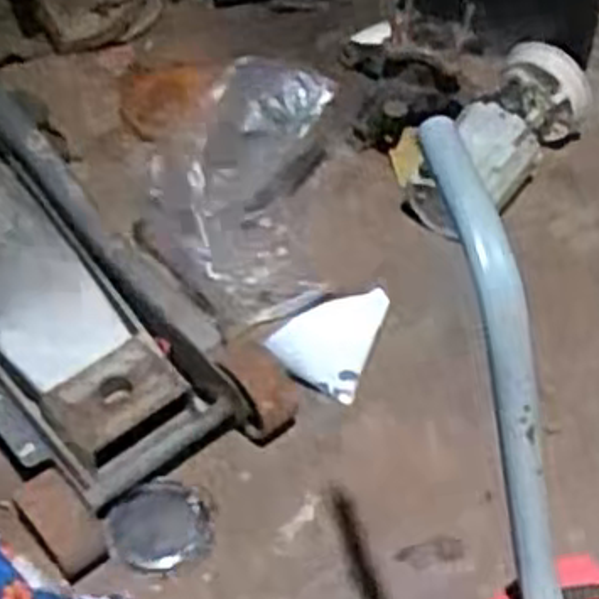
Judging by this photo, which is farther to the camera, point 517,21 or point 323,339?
point 517,21

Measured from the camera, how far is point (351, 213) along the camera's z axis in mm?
1271

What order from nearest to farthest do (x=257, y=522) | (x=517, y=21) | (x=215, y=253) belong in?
(x=257, y=522), (x=215, y=253), (x=517, y=21)

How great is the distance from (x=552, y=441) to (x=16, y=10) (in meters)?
0.852

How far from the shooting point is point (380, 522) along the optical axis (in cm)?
100.2

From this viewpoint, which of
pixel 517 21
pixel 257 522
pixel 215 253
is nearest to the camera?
pixel 257 522

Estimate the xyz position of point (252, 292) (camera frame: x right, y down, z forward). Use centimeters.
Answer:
(-4.8, -0.7, 115.0)

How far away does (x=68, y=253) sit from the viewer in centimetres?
109.3

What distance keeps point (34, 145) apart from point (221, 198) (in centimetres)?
19.6

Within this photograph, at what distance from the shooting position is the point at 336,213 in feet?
4.197

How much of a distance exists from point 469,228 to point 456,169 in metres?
0.029

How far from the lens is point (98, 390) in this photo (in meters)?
1.026

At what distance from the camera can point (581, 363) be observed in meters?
1.112

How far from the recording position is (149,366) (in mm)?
1040

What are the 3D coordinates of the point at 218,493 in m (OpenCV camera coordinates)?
(-0.074, 0.178, 1.017)

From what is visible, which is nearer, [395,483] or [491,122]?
[395,483]

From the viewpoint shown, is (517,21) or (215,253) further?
(517,21)

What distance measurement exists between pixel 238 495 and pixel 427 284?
332mm

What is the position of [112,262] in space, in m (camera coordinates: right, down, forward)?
(-0.180, -0.035, 1.080)

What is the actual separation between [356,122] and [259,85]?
0.185 m

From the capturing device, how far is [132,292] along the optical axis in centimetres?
108.2

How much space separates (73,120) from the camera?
1398mm

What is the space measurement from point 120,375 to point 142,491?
110mm
